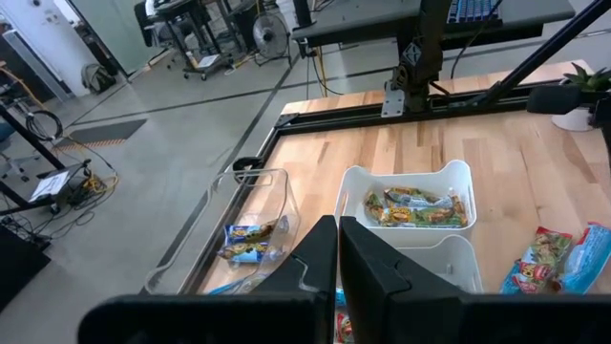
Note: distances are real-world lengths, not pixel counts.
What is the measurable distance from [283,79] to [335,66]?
598 millimetres

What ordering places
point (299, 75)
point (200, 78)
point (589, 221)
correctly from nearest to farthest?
point (589, 221) < point (299, 75) < point (200, 78)

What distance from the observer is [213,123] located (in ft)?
10.39

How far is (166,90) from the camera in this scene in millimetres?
4438

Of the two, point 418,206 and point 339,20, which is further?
point 339,20

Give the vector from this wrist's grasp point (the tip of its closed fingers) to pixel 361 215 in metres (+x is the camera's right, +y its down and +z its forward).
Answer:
(0.082, 0.051, 0.427)

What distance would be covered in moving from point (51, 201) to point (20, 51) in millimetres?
3220

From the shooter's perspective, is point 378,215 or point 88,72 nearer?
point 378,215

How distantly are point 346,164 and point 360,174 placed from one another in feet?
0.47

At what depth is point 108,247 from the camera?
2193mm

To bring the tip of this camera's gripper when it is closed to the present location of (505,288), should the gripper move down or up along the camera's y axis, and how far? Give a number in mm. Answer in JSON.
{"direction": "down", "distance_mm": 119}

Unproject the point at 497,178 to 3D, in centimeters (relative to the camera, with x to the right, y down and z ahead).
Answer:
(32.5, 0.6, 52.5)

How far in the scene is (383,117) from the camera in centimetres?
73.5

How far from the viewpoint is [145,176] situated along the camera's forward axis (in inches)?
109.55

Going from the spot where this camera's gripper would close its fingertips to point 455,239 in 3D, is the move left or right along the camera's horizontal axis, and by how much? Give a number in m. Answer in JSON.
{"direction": "right", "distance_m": 0.172}

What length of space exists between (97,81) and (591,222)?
6.21 meters

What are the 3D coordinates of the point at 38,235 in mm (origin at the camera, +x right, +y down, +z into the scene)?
(-2174, 490, 2469)

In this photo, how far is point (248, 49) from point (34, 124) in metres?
2.72

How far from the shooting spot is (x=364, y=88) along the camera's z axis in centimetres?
272.6

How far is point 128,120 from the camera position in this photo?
3.95 metres

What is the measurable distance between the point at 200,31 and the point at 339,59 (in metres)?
2.12

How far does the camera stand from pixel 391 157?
25.57 inches

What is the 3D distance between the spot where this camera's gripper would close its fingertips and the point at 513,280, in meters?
0.37

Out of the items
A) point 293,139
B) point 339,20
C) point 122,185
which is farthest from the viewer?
point 122,185

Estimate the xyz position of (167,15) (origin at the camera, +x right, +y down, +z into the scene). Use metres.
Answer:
(-1.745, -1.974, 3.807)

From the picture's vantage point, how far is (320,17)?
42.76 inches
